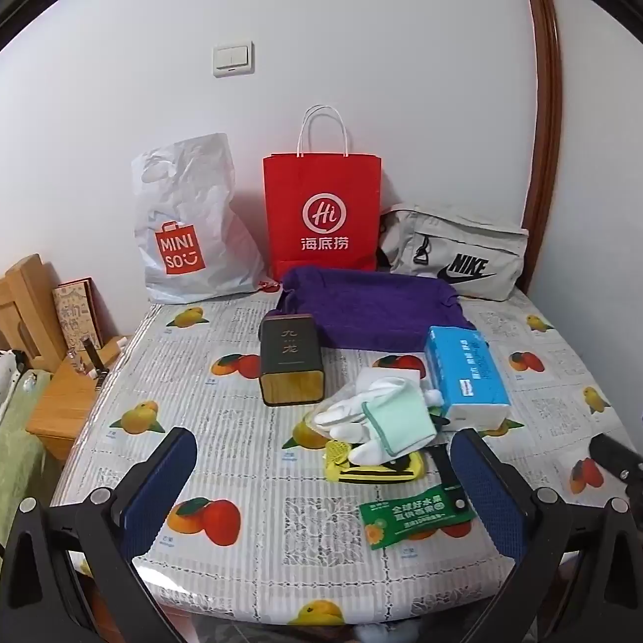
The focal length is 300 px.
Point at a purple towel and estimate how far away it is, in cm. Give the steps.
Pixel: (366, 311)
Edges: (278, 303), (466, 319)
Size in pixels = sqrt((466 - 278)^2 + (319 - 303)^2) = 189 px
Physical size: about 34.5 cm
Distance from the camera = focal length * physical size / size in pixels = 300 * 34.5 / 189 = 54.8 cm
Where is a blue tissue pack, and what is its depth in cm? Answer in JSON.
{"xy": [462, 369], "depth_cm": 36.9}
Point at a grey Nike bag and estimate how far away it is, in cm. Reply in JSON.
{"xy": [479, 257], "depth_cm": 58.1}
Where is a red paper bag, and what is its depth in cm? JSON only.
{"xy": [322, 199], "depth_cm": 54.6}
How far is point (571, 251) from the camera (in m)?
0.582
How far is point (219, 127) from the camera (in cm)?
51.7
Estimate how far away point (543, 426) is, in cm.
35.3
